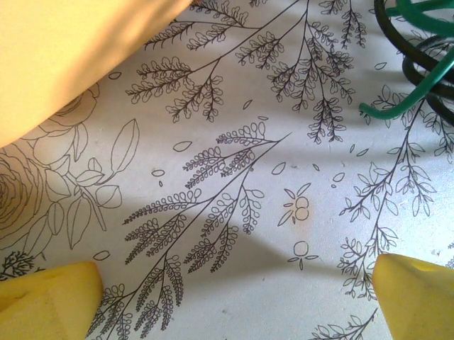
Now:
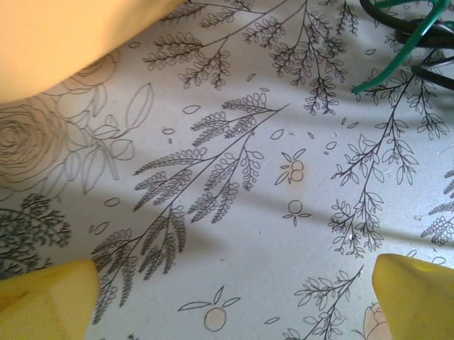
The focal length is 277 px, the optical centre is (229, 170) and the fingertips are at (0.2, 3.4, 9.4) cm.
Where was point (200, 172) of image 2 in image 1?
[195, 217]
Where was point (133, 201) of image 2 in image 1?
[124, 253]
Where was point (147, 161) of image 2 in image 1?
[137, 208]
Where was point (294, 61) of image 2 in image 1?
[295, 82]
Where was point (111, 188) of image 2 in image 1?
[99, 240]
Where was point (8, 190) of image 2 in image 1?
out of view
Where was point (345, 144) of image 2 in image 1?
[354, 174]
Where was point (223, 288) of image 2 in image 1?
out of view
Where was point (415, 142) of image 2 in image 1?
[432, 167]
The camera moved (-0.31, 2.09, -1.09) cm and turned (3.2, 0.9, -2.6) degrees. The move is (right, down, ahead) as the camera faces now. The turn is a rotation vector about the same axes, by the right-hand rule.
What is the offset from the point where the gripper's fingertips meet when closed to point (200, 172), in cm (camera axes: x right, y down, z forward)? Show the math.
Match in image 1: (195, 217)
Lens distortion: small
Corrected for the turn = (195, 217) rotated by (-3.2, -0.9, 2.6) degrees = (188, 231)
Shift in y = 231 - 172 = 59 px
Pixels from centre = 231 - 170 = 61 px
Depth = (focal length * move down - pixels from centre * move ahead) / shift = (277 * 2.09 - 61 * (-1.09)) / 59 = (578.93 - (-66.49)) / 59 = 645.42 / 59 = 10.9 cm
Right of the camera = (x - centre x) * depth / focal length = (200 - 229) * 10.9 / 277 = -1.1 cm
Down from the camera = (y - centre y) * depth / focal length = (172 - 170) * 10.9 / 277 = 0.1 cm
Offset = (right, down, depth) - fingertips = (-1.1, 0.1, 10.9) - (0.2, 3.4, 9.4) = (-1.3, -3.3, 1.5) cm
Between the fingers? no
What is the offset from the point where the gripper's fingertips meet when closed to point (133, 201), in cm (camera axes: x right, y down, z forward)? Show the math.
Match in image 1: (124, 253)
Lens distortion: small
Corrected for the turn = (124, 253) rotated by (-3.2, -0.9, 2.6) degrees = (113, 266)
Shift in y = 266 - 201 = 65 px
Pixels from centre = 266 - 170 = 96 px
Depth = (focal length * move down - pixels from centre * move ahead) / shift = (277 * 2.09 - 96 * (-1.09)) / 65 = (578.93 - (-104.64)) / 65 = 683.57 / 65 = 10.5 cm
Right of the camera = (x - centre x) * depth / focal length = (133 - 229) * 10.5 / 277 = -3.6 cm
Down from the camera = (y - centre y) * depth / focal length = (201 - 170) * 10.5 / 277 = 1.2 cm
Offset = (right, down, depth) - fingertips = (-3.6, 1.2, 10.5) - (0.2, 3.4, 9.4) = (-3.8, -2.2, 1.1) cm
Between the fingers? no
